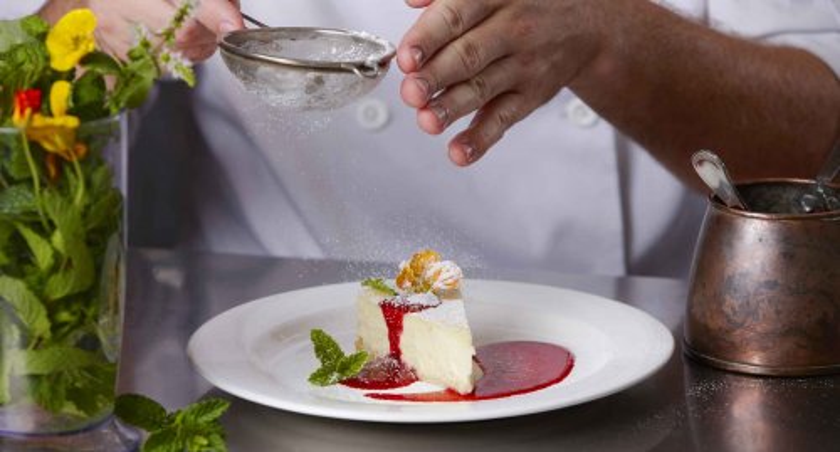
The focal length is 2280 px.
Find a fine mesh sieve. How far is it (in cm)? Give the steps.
Location: (306, 64)
Opposite edges: (222, 57), (387, 68)
Size in pixels = sqrt((387 - 222)^2 + (68 - 57)^2) = 165 px
Physical size: about 10.1 cm
Distance = focal length * physical size / size in pixels = 2280 * 10.1 / 165 = 139.6 cm
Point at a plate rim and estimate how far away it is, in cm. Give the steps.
Location: (409, 407)
Opposite edges: (194, 367), (667, 360)
Size in pixels = sqrt((667 - 194)^2 + (367 - 360)^2) = 473 px
Physical size: about 25.5 cm
Distance = focal length * physical size / size in pixels = 2280 * 25.5 / 473 = 122.9 cm
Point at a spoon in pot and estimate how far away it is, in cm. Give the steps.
Location: (718, 178)
Opposite edges: (696, 152), (741, 209)
Size in pixels = sqrt((741 - 696)^2 + (209 - 152)^2) = 73 px
Physical size: about 4.3 cm
Distance = focal length * physical size / size in pixels = 2280 * 4.3 / 73 = 134.3 cm
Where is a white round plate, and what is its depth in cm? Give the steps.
Location: (494, 315)
Opposite edges: (192, 355), (672, 341)
Size in pixels = sqrt((672 - 192)^2 + (355 - 341)^2) = 480 px
Physical size: about 28.8 cm
Distance = focal length * physical size / size in pixels = 2280 * 28.8 / 480 = 136.8 cm
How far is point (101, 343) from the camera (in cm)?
118.9
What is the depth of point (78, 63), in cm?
117.9
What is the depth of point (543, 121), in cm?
184.6
